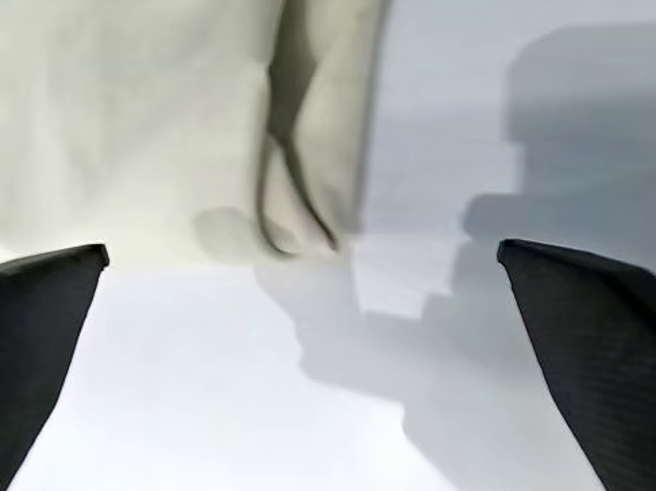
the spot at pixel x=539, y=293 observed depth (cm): 8.5
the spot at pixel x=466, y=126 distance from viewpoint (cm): 11.9
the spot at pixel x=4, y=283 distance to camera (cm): 7.0
